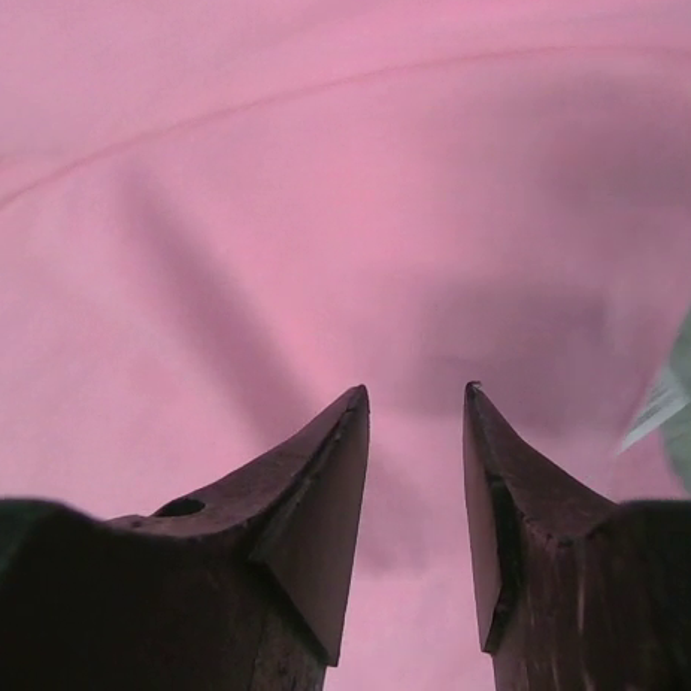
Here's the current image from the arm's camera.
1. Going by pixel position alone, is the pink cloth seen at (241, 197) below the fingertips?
no
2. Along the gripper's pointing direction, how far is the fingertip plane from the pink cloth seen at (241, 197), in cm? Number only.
5.3
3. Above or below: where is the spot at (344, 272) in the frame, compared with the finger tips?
above
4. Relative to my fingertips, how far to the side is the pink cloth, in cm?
5.0 to the left
